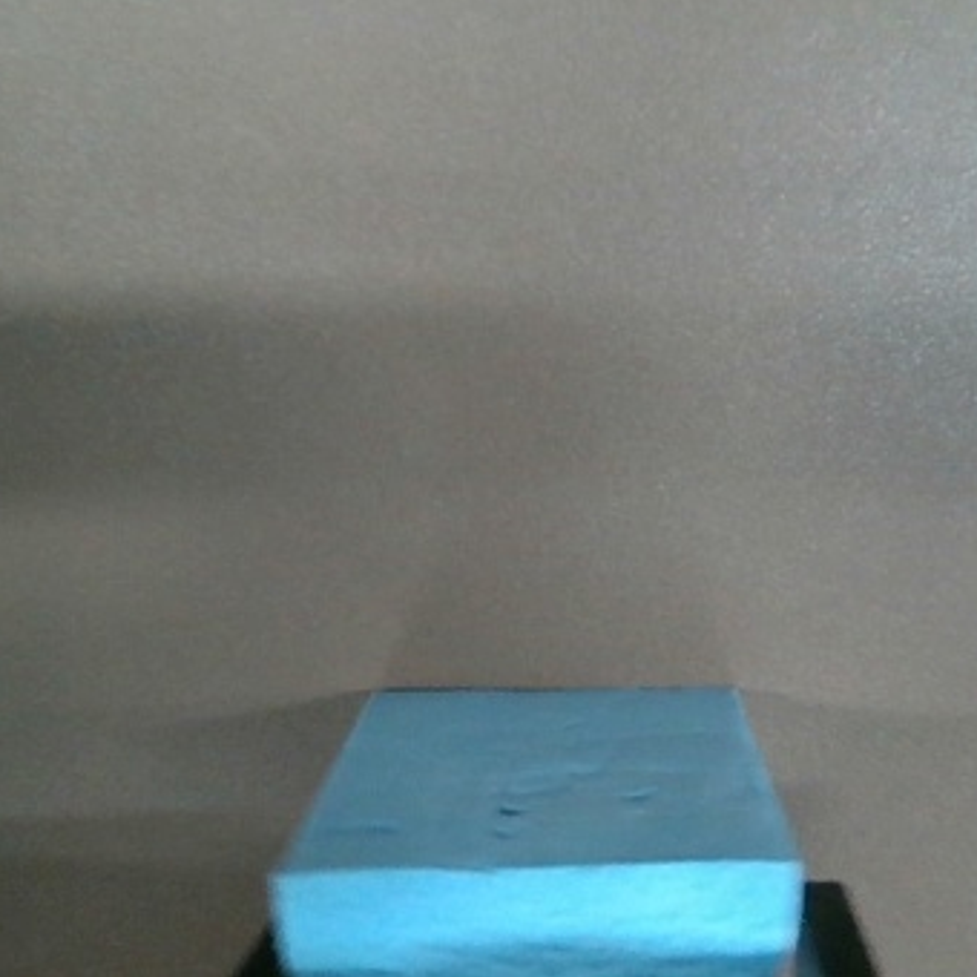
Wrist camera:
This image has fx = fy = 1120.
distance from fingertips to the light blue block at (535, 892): 4 centimetres
